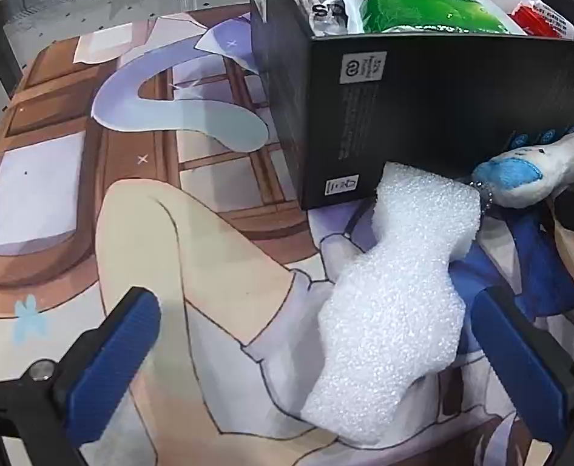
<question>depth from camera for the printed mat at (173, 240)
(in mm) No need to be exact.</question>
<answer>138 millimetres.</answer>
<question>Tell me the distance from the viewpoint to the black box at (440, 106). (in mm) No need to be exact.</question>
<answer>111 millimetres.</answer>
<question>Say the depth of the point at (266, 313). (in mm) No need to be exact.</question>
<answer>124 millimetres.</answer>
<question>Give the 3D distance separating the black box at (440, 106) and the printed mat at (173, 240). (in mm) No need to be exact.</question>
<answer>107 millimetres.</answer>
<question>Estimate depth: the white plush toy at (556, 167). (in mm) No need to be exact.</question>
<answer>121 millimetres.</answer>
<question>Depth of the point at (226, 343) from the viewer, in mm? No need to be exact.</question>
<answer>118 millimetres.</answer>
